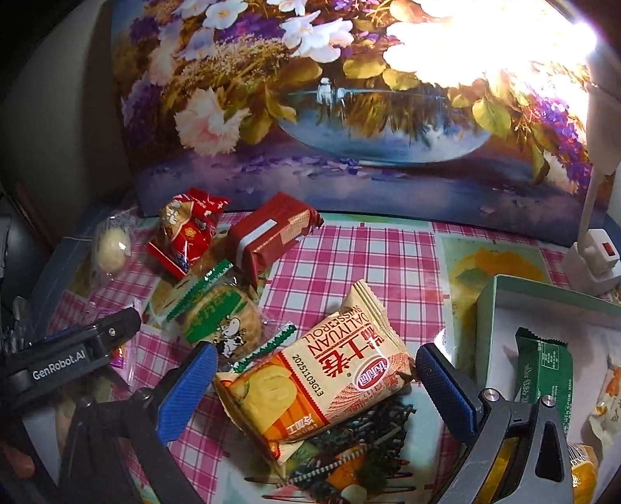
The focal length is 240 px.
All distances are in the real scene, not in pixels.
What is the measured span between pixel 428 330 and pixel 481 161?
142 mm

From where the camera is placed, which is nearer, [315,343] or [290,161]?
[315,343]

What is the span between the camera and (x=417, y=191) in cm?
17.8

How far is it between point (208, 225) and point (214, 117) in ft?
0.340

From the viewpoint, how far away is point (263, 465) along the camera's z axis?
10.2 centimetres

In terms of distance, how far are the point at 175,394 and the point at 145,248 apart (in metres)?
0.239

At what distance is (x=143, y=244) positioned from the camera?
0.777 feet

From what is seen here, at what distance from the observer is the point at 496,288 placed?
122 millimetres

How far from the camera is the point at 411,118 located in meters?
0.142

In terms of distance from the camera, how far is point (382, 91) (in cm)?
13.4

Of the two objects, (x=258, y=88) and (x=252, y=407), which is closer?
(x=252, y=407)

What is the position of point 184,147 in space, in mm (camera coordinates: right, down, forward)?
(-135, -131, 197)

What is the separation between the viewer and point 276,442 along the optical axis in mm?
83

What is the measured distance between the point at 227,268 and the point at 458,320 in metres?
0.170

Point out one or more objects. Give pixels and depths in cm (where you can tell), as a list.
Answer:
- green-edged biscuit packet [221,318]: 13.8 cm
- orange Swiss roll packet [314,372]: 9.8 cm
- pale green box [505,295]: 12.2 cm
- flower painting [349,116]: 15.4 cm
- red wrapped block [272,233]: 17.0 cm
- dark green packet [543,368]

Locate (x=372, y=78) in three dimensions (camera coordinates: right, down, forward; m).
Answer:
(0.042, -0.143, 0.129)

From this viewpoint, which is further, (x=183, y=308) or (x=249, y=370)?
(x=183, y=308)

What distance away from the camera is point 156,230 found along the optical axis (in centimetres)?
24.9
